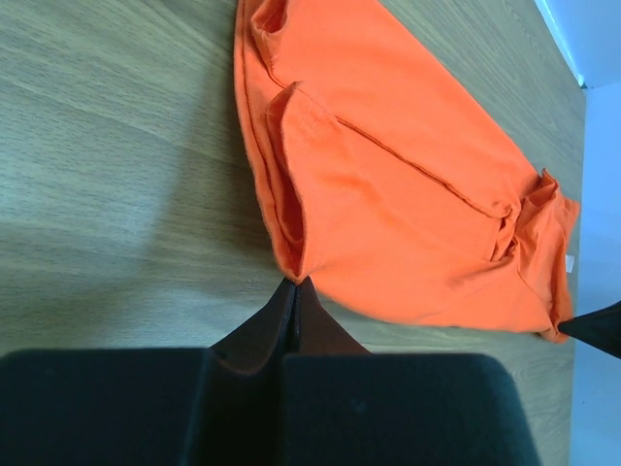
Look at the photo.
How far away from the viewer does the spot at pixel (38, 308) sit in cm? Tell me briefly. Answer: 14.4 cm, roughly.
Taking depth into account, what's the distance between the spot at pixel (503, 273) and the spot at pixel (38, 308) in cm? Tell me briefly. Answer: They're about 40.8 cm apart.
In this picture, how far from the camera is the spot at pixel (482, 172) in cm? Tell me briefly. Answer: It's roughly 39.3 cm from the lens.
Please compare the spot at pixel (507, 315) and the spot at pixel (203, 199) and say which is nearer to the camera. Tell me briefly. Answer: Closer: the spot at pixel (203, 199)
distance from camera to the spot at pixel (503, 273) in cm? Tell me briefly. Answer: About 40.8 cm from the camera.
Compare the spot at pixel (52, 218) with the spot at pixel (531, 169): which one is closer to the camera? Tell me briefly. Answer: That would be the spot at pixel (52, 218).
